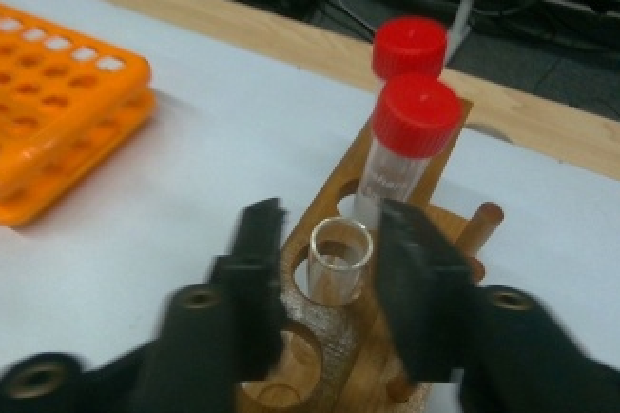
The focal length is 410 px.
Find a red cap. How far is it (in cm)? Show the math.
Pixel: (419, 107)
Edges: (392, 151), (437, 80)
Size in pixels = sqrt((437 - 392)^2 + (151 - 80)^2) = 84 px
Actual size ≈ 2.2 cm
Depth = focal length * actual size / size in pixels = 410 * 2.2 / 84 = 10.7 cm
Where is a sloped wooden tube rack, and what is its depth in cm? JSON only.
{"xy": [347, 372], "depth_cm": 10.7}
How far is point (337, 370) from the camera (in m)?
0.11
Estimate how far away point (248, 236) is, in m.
0.09
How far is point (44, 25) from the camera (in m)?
0.27
